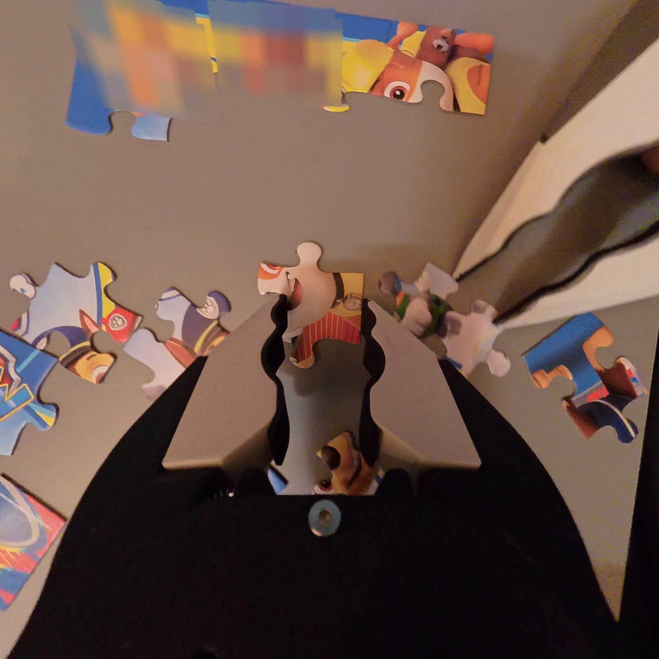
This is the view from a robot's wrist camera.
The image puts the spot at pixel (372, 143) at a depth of 158 mm.
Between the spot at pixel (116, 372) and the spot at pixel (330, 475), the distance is 132 mm.
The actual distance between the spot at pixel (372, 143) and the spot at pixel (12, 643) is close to 336 mm.
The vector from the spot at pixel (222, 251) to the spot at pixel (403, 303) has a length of 106 mm.
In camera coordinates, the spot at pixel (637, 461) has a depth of 153 mm.
